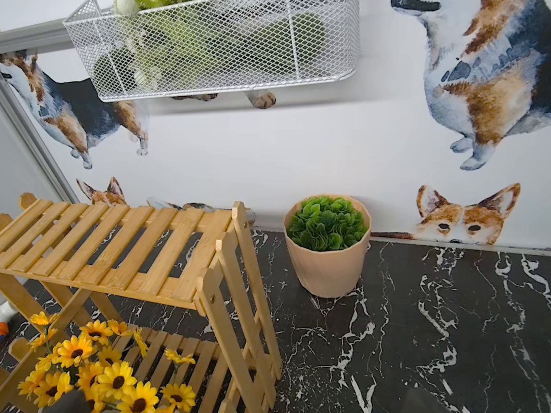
- 3D dist the surface at (280, 402) to the surface at (140, 140): 55.5 cm
- camera range to the surface at (509, 87): 48.4 cm
- the surface at (140, 140) depth from viewpoint: 69.3 cm
- lens-to-surface at (500, 264) distance: 56.6 cm
- less depth (the surface at (511, 4) vs the surface at (7, 195)): The surface at (511, 4)
- the surface at (441, 114) compared to the surface at (280, 402), nearer: The surface at (280, 402)
